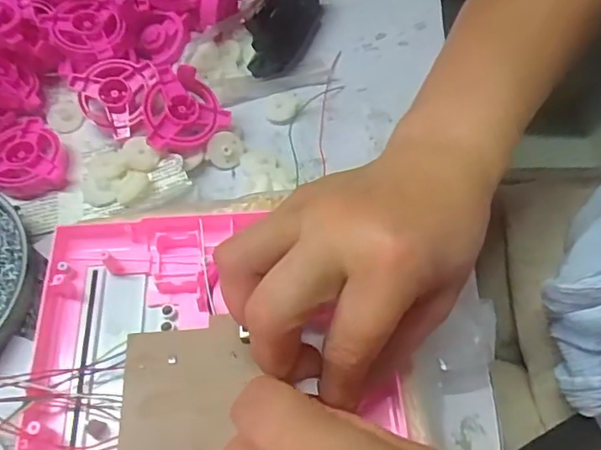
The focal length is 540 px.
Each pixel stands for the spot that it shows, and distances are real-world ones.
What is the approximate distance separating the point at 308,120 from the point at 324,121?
0.011m

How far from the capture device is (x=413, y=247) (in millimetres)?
196

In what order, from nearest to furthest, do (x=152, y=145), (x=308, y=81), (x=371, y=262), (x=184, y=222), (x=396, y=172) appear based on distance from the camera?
(x=371, y=262) → (x=396, y=172) → (x=184, y=222) → (x=152, y=145) → (x=308, y=81)

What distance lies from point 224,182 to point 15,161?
0.129m

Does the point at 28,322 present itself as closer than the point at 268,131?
Yes

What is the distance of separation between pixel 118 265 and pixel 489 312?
185 mm

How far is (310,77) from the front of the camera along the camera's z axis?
0.393 metres

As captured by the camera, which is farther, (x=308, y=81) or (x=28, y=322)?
(x=308, y=81)

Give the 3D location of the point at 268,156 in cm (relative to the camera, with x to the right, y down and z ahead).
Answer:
(-2.1, -4.5, 35.5)

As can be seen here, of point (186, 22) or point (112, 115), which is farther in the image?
point (186, 22)

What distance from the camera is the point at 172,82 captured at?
347mm

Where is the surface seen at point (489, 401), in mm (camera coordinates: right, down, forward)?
(95, 89, 273)

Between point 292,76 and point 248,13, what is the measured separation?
7.7 cm

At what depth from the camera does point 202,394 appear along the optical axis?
24.3cm

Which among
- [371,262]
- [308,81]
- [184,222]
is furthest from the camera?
[308,81]

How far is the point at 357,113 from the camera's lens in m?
0.375

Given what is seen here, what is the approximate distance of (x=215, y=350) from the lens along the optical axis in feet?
0.821

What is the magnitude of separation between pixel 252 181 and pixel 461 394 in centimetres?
17.0

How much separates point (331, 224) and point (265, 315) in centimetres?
4.2

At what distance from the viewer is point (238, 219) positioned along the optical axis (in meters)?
0.280

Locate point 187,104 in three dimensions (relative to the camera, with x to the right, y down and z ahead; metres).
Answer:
(-0.072, -0.077, 0.347)

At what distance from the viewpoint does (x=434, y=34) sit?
16.36 inches

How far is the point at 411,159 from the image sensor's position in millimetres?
241
